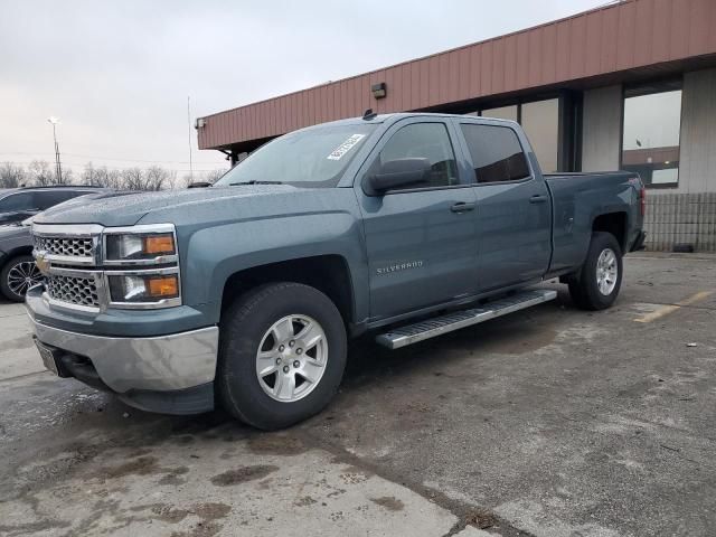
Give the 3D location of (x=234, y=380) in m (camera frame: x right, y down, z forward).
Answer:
(-0.69, 0.62, 3.22)

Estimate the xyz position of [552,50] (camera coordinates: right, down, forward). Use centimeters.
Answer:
(383, -430, 1145)

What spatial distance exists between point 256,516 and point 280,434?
0.88 m

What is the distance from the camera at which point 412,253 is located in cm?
409

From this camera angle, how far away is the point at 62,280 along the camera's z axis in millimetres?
3375

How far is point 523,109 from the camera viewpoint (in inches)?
514

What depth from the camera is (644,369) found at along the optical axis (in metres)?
4.33

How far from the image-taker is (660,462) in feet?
9.57

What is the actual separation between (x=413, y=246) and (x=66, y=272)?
2.20 metres

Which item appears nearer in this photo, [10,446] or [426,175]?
[10,446]

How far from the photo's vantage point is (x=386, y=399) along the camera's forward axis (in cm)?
398

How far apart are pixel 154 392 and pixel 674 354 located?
12.9 ft

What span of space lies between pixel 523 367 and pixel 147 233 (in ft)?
9.83

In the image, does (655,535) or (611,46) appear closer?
(655,535)

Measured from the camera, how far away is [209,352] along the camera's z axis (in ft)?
10.1

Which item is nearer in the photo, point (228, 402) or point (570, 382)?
point (228, 402)

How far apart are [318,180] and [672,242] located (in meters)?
9.79

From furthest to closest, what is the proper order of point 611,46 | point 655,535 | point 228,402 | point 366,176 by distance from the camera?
point 611,46 → point 366,176 → point 228,402 → point 655,535

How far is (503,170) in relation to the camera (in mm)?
5070

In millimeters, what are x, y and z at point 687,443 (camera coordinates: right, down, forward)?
(1767, 939, 3107)

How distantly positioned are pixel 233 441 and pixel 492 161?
314 cm

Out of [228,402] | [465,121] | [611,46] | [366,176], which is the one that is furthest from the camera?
[611,46]

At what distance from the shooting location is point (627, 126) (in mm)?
11922
